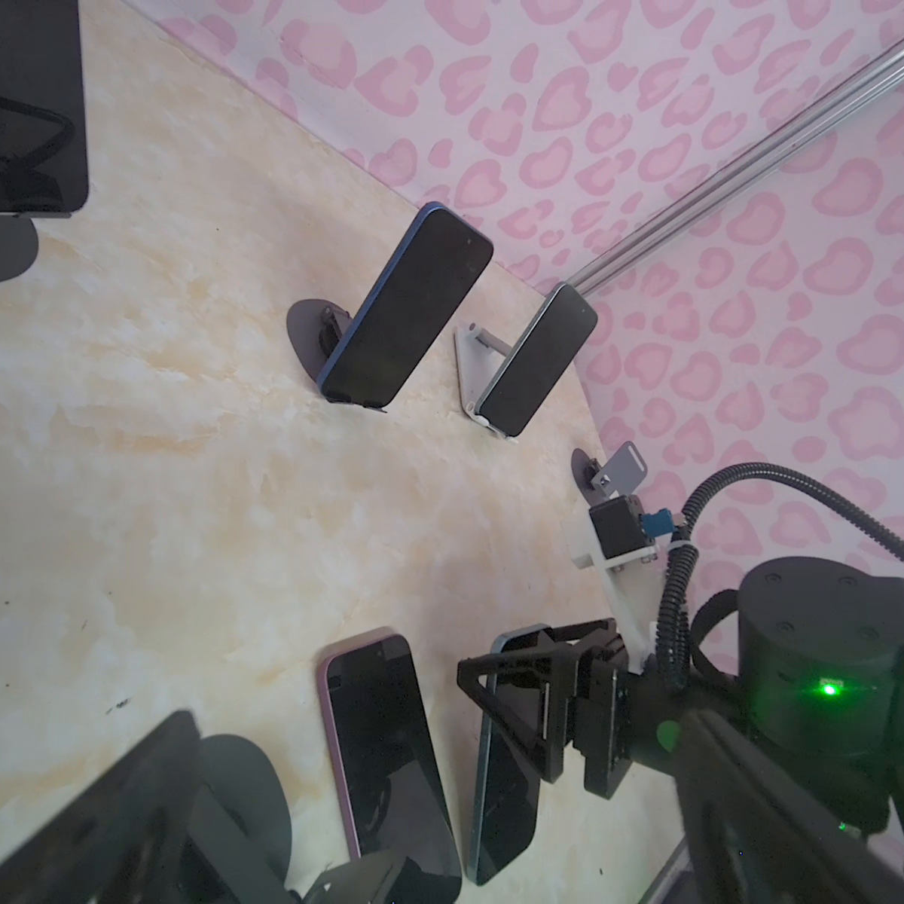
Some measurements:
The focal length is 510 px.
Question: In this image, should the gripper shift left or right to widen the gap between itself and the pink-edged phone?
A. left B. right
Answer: B.

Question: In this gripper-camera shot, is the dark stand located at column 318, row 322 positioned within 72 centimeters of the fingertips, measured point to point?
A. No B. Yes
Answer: B.

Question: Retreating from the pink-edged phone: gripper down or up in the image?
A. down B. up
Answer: B.

